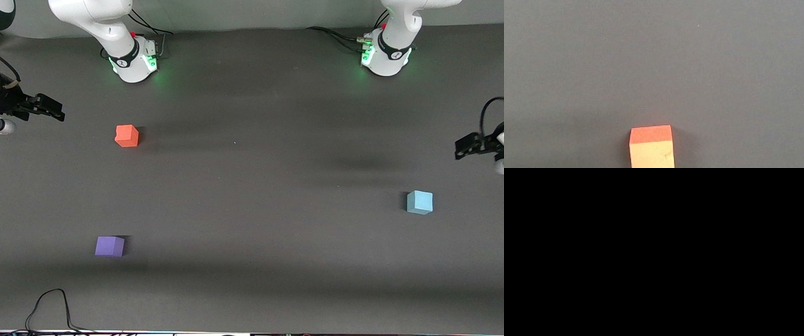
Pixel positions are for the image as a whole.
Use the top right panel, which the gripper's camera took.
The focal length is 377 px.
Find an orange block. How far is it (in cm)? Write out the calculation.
Pixel: (651, 154)
Opposite edges: (629, 156), (673, 152)
Size in pixels = sqrt((673 - 629)^2 + (156 - 152)^2) = 44 px
Real size ≈ 6.1 cm
Depth = focal length * real size / size in pixels = 377 * 6.1 / 44 = 52.3 cm
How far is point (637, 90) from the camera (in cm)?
55.5
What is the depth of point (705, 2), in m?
0.519
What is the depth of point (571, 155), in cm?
58.5
